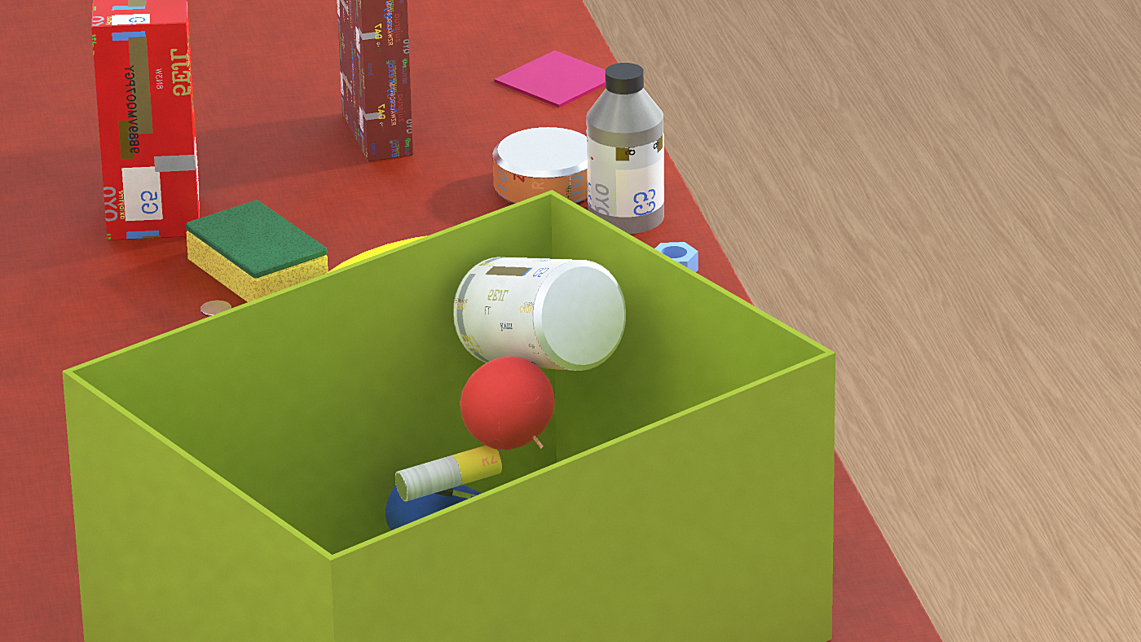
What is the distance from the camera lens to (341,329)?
306.9cm

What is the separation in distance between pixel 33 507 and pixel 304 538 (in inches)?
20.18

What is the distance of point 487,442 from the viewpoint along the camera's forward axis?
119.50 inches

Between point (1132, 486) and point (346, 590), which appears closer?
point (346, 590)

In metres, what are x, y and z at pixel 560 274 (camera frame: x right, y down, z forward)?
(-0.007, -0.031, 3.020)

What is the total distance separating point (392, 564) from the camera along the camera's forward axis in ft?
9.06

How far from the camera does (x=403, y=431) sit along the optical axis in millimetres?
3141

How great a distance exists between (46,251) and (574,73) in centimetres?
51.0

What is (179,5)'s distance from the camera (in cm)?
350.7

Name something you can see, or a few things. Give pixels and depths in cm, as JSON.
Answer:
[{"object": "coin", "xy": [214, 307], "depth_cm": 346.3}, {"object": "bottle", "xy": [626, 152], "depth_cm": 352.7}]

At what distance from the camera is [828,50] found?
18.124 feet

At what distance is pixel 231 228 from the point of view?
138.19 inches

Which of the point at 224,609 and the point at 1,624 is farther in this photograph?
the point at 1,624

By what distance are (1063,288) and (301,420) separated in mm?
2042

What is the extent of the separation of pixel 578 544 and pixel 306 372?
0.970 ft

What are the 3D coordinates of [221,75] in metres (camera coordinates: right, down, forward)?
(-0.294, -0.207, 3.825)

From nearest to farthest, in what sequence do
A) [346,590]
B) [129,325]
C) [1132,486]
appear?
[346,590]
[129,325]
[1132,486]

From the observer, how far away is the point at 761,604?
2988 millimetres
